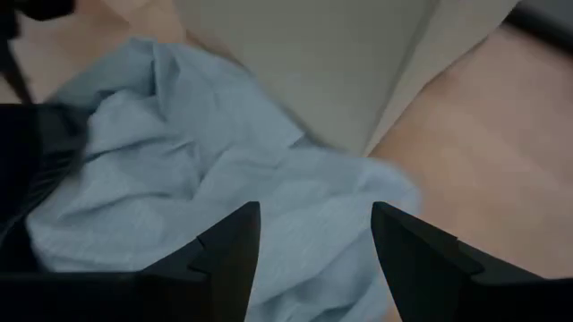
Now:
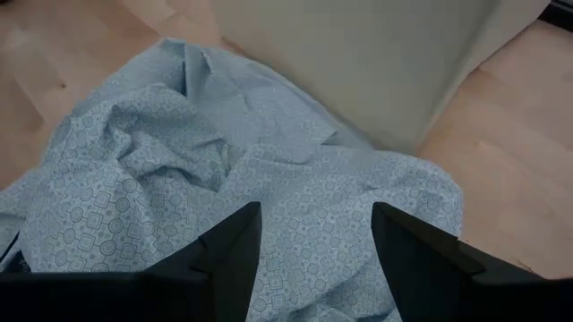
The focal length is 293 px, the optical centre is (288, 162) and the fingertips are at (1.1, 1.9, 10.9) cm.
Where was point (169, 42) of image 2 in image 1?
[138, 41]
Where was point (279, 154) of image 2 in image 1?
[252, 157]
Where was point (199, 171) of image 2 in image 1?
[172, 174]
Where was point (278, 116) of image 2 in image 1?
[248, 118]
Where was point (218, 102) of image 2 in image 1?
[189, 101]
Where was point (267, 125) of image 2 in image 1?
[237, 128]
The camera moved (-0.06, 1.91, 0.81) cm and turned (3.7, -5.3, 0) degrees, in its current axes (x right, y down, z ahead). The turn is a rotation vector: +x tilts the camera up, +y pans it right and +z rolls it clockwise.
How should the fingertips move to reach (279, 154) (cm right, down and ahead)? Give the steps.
Match in image 1: (252, 157)
Lens distortion: small
Corrected for the turn = (252, 157) rotated by (-3.7, 5.3, 0) degrees = (279, 176)
Disparity in y = 176 - 154 = 22 px
Pixels from centre = 176 - 162 = 14 px
Depth = (focal length · move down - pixels from centre · move ahead) / disparity = (293 · 1.91 - 14 · 0.81) / 22 = (559.63 - 11.34) / 22 = 548.29 / 22 = 24.9 cm
Right of the camera = (x - centre x) · depth / focal length = (279 - 288) · 24.9 / 293 = -0.8 cm
Down from the camera = (y - centre y) · depth / focal length = (154 - 162) · 24.9 / 293 = -0.7 cm
Offset = (right, down, depth) - fingertips = (-0.8, -0.7, 24.9) - (1.1, 1.9, 10.9) = (-1.9, -2.6, 14.0) cm
Between the fingers? no
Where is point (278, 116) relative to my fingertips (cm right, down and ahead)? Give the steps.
Match in image 1: (248, 118)
Lens distortion: small
Corrected for the turn = (248, 118) rotated by (-3.7, 5.3, 0) degrees = (276, 137)
Disparity in y = 137 - 116 = 21 px
Pixels from centre = 137 - 162 = -25 px
Depth = (focal length · move down - pixels from centre · move ahead) / disparity = (293 · 1.91 - (-25) · 0.81) / 21 = (559.63 - (-20.25)) / 21 = 579.88 / 21 = 27.6 cm
Right of the camera = (x - centre x) · depth / focal length = (278 - 288) · 27.6 / 293 = -0.9 cm
Down from the camera = (y - centre y) · depth / focal length = (116 - 162) · 27.6 / 293 = -4.3 cm
Offset = (right, down, depth) - fingertips = (-0.9, -4.3, 27.6) - (1.1, 1.9, 10.9) = (-2.0, -6.2, 16.7) cm
Between the fingers? no
